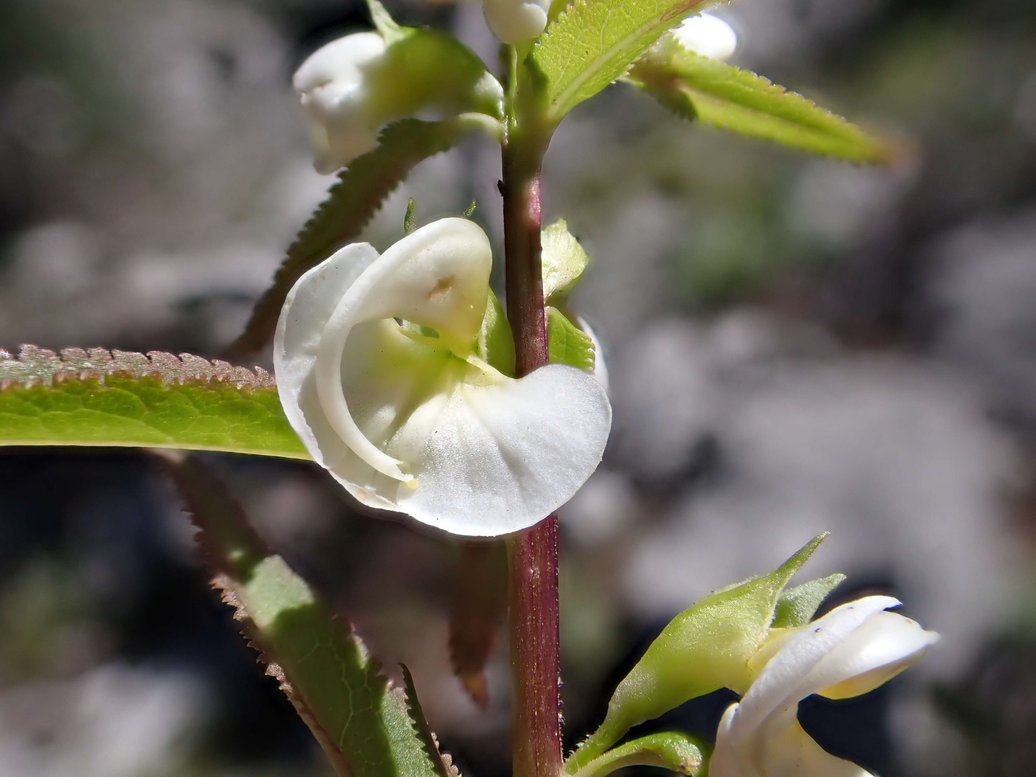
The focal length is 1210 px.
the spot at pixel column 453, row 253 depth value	2 inches.
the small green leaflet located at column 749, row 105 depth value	2 inches.
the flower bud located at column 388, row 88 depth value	2 inches.
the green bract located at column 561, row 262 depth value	2 inches.
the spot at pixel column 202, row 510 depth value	2 inches.
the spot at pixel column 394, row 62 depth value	2 inches.
